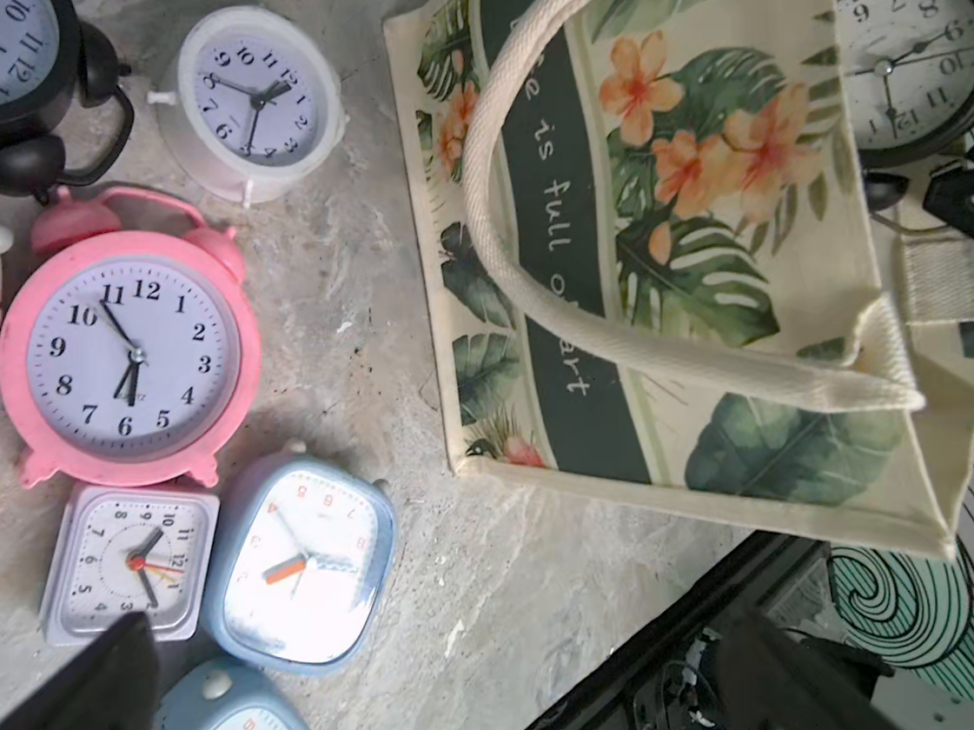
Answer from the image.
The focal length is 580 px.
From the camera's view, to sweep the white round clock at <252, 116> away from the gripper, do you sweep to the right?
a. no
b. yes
a
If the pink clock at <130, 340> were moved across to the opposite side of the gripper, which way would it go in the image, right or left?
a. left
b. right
b
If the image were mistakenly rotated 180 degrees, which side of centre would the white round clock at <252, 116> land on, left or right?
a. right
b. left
a
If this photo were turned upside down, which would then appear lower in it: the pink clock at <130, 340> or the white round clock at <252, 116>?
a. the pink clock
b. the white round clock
b
